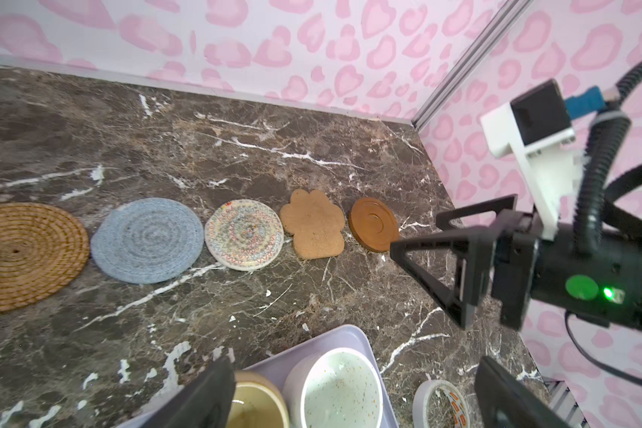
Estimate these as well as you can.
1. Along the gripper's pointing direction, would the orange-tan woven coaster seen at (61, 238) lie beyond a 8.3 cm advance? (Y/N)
Y.
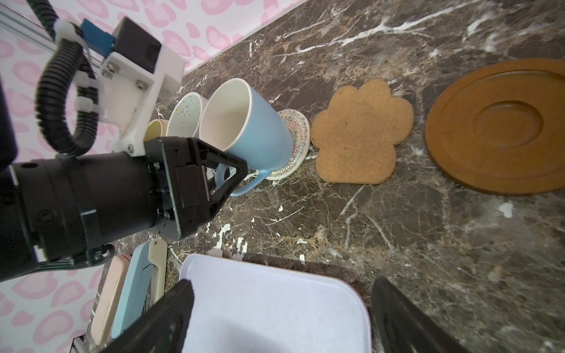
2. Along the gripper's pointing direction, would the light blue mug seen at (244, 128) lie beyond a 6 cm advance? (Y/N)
Y.
